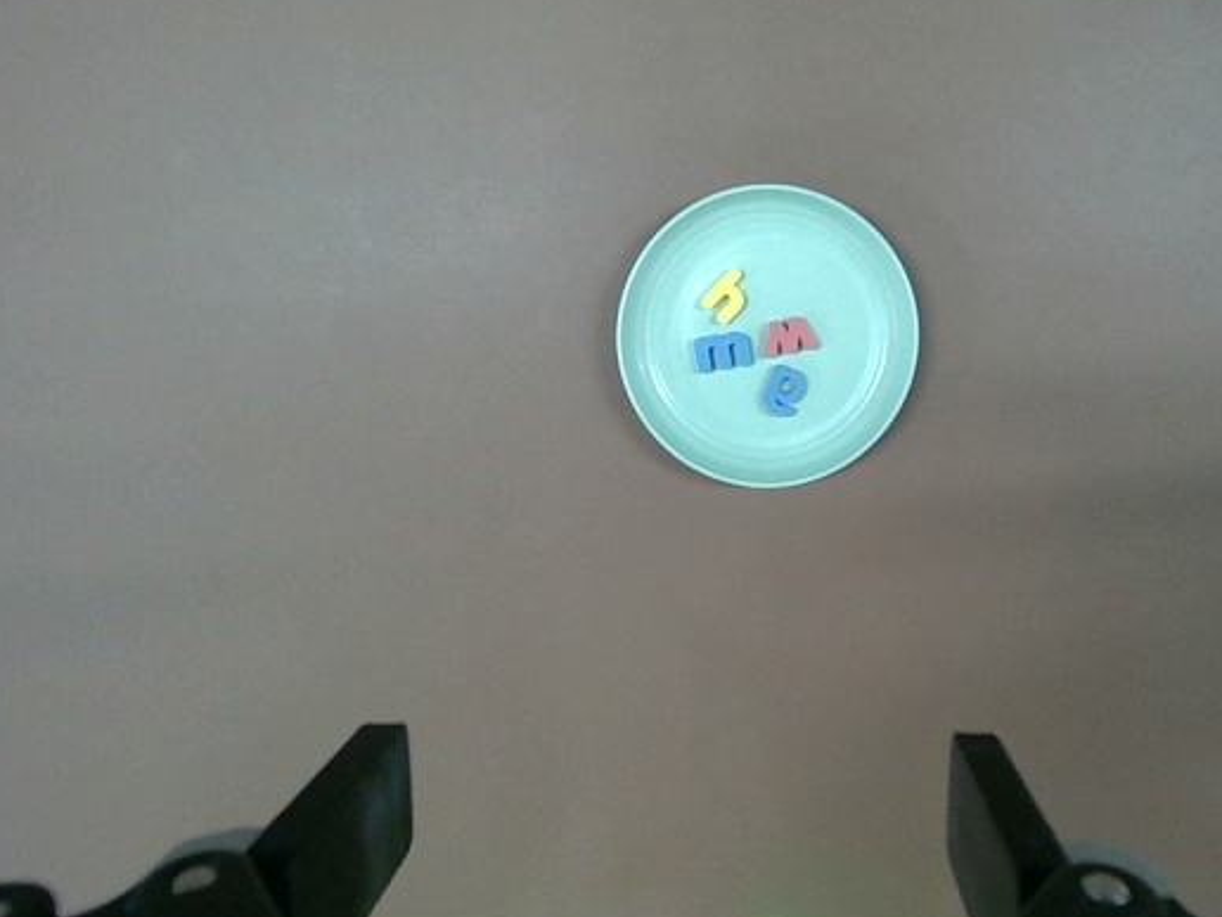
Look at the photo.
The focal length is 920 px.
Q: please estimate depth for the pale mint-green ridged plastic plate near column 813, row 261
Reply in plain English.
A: From the viewpoint of this photo, the pale mint-green ridged plastic plate near column 813, row 261 is 62.1 cm away.
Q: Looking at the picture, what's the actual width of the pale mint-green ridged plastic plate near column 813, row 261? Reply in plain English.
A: Edge to edge, the pale mint-green ridged plastic plate near column 813, row 261 spans 20.0 cm.
